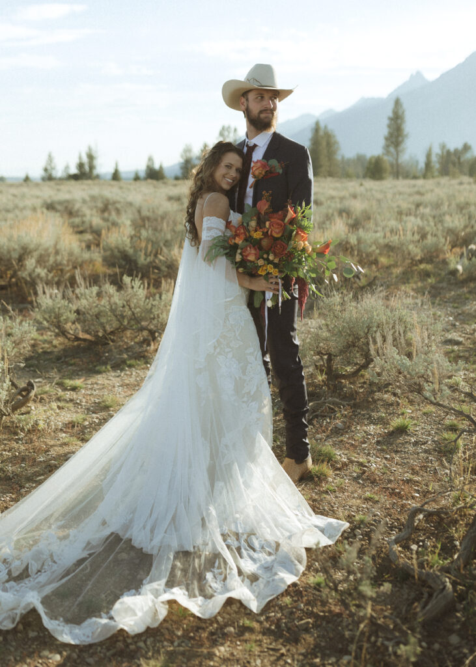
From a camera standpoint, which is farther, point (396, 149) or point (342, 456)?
point (396, 149)

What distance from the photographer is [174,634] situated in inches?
85.4

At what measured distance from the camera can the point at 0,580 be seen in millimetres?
2354

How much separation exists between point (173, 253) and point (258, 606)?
6782 millimetres

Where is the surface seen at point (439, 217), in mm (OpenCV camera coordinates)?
(4993, -2875, 12312)

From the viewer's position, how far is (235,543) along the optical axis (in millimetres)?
2586

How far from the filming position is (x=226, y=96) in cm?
346

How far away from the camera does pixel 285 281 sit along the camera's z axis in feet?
10.4

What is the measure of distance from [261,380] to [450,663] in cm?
163

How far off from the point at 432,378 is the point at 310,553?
2.09 m

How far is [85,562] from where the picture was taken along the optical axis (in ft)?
8.11

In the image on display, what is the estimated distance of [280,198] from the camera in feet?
10.5

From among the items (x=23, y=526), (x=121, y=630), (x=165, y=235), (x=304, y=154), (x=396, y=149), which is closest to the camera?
(x=121, y=630)

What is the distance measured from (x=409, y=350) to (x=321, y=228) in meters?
6.61

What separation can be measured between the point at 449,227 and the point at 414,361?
24.8ft

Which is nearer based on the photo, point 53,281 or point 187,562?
point 187,562

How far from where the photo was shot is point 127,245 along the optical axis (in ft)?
29.2

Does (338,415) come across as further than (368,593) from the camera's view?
Yes

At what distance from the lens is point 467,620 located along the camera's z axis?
2051 millimetres

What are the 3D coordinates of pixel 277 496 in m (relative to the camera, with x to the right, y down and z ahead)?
(0.23, 0.93, 2.85)

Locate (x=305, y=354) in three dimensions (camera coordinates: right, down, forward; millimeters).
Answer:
(694, 210, 5102)

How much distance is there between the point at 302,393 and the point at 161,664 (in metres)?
1.83

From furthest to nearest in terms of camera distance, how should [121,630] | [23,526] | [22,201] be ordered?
[22,201] > [23,526] > [121,630]
